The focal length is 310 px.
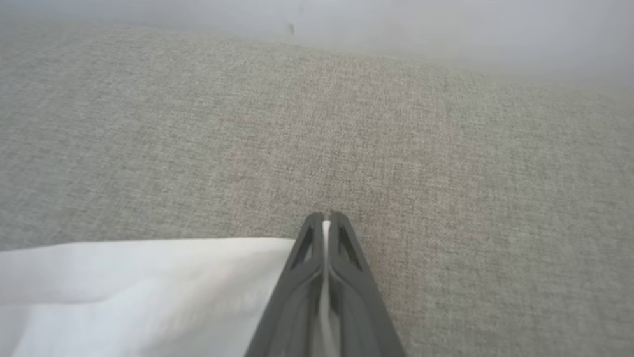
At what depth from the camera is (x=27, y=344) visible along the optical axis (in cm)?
8.5

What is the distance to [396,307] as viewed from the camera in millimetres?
91

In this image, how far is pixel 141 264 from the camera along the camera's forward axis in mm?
97

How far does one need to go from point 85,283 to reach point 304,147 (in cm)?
8.3

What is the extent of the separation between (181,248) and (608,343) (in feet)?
0.435

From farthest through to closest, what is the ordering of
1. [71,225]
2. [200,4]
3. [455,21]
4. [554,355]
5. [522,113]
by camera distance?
[200,4] > [455,21] > [522,113] > [71,225] > [554,355]

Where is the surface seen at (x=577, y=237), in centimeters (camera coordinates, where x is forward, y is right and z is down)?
(10.2, 9.1, 2.0)

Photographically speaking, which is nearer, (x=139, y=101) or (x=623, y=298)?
(x=623, y=298)

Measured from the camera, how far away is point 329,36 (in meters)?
0.275

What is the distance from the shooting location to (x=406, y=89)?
0.470ft

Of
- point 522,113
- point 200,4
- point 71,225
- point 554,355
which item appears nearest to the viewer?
point 554,355

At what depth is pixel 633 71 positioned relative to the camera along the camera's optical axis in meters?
0.221

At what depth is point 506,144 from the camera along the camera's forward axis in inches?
4.94

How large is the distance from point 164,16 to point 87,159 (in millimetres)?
237

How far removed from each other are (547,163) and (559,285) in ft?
0.165

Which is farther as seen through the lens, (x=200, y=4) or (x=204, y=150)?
(x=200, y=4)

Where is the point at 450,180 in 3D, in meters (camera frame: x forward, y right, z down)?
(0.115, 0.050, 0.001)

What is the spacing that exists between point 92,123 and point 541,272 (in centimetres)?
17.6

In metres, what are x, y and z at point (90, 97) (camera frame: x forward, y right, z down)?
(0.141, -0.098, -0.035)

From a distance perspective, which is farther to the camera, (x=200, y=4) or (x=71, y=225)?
(x=200, y=4)

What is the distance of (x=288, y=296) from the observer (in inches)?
2.71

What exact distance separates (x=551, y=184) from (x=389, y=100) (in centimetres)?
7.3

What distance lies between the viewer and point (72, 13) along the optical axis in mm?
325
